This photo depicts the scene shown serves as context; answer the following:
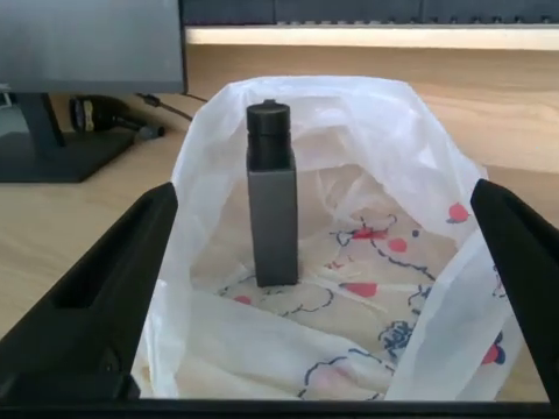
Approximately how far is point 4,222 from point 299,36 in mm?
385

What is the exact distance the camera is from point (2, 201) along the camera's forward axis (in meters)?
0.47

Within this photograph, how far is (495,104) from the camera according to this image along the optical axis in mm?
464

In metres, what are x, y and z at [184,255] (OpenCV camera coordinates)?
(-0.068, 0.033, 0.274)

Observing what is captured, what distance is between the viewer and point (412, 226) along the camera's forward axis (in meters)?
0.36

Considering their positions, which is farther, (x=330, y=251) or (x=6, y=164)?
(x=6, y=164)

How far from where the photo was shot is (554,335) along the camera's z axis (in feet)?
0.26

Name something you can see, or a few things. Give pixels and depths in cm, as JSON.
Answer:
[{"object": "bag", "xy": [439, 210], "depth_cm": 32.2}, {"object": "bottle", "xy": [273, 199], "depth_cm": 26.8}]

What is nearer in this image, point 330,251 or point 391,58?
point 330,251

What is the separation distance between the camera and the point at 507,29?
0.34m

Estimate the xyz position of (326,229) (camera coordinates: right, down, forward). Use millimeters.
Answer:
(47, 20, 371)

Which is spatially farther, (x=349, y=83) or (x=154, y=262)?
(x=349, y=83)

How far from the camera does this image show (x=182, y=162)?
0.965 feet

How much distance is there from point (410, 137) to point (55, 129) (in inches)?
20.66

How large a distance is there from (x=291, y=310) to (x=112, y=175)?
0.36 meters

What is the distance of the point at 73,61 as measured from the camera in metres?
0.51

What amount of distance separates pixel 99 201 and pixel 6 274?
0.447ft

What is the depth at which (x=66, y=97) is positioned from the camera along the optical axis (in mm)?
633
